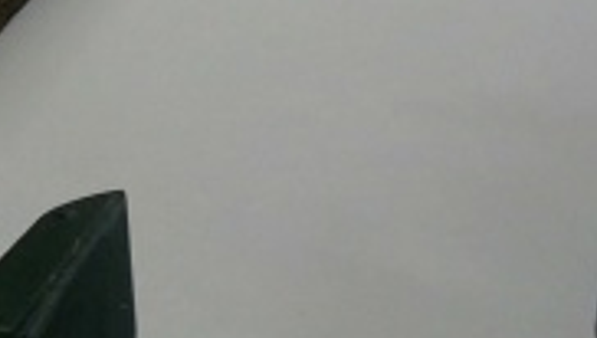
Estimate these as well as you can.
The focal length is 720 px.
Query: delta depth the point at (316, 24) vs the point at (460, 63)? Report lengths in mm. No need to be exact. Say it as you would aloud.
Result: Forty millimetres.
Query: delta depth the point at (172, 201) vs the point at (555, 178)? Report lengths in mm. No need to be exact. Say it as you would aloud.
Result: Forty-eight millimetres.
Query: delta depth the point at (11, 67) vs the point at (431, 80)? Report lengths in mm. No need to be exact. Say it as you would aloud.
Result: One hundred one millimetres.
